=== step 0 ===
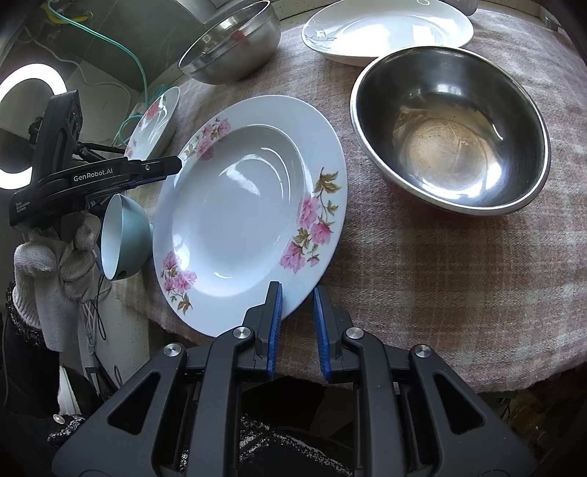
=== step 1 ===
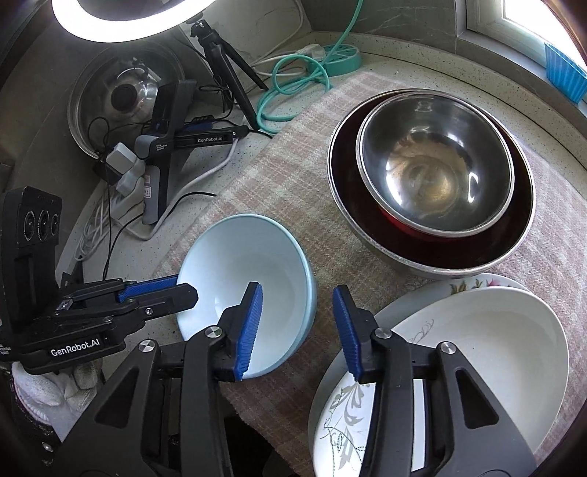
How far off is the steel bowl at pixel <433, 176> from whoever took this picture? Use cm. 13.7
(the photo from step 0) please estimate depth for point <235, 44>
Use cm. 17.8
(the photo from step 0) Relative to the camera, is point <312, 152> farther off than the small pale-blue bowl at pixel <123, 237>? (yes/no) no
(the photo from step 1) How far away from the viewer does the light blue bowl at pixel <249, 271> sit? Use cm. 16.5
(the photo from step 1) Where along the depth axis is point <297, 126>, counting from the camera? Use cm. 25.1
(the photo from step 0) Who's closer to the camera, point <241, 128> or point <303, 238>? point <303, 238>
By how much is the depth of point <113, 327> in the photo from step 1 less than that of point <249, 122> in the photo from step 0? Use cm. 8.9
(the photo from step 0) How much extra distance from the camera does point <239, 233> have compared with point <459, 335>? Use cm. 7.5
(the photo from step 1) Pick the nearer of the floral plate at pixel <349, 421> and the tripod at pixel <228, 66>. floral plate
